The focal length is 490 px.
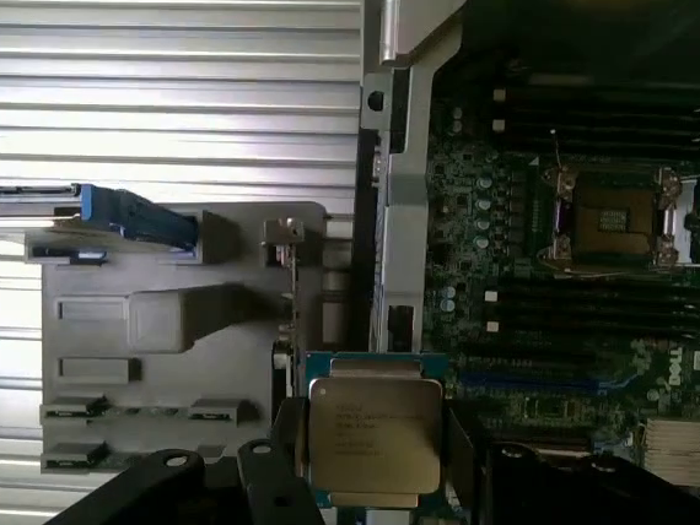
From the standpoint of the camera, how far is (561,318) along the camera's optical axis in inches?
13.45

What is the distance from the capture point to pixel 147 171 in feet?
1.21

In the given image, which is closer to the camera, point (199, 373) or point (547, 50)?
point (547, 50)

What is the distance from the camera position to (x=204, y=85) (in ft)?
1.21

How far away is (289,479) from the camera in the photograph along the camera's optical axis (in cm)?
9.1

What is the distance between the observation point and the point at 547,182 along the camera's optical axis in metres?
0.34

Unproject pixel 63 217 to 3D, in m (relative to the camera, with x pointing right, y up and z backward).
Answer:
(-0.130, 0.020, -0.214)

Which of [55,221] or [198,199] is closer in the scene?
[55,221]

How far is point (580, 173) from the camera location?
0.34m

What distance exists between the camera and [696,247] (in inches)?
13.55

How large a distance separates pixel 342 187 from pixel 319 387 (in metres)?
0.24

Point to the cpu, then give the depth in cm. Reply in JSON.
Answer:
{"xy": [376, 434], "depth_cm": 13.8}

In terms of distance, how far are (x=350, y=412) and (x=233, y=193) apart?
0.864ft

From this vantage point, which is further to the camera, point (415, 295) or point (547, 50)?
point (547, 50)

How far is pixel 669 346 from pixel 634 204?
10.3 cm

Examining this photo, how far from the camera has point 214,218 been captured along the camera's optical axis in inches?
13.48

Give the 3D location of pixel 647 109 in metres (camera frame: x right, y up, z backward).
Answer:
(0.207, 0.106, -0.344)

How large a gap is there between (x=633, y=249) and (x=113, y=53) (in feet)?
1.35
